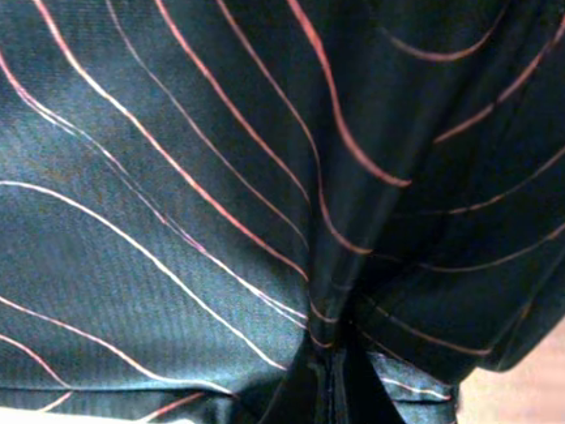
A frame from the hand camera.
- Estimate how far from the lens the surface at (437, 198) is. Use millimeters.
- around 81 millimeters
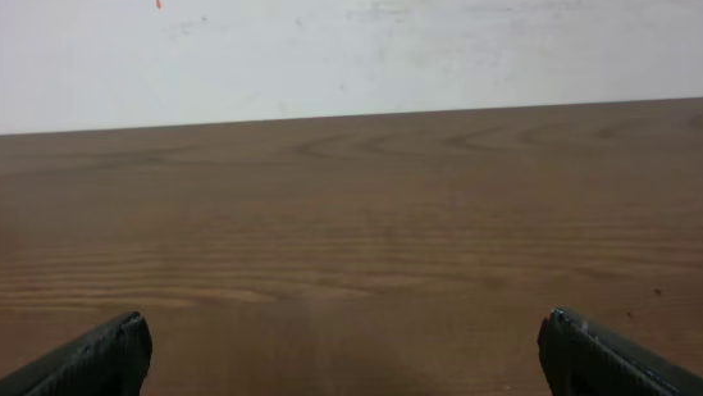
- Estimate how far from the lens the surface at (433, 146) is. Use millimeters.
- around 519 millimeters
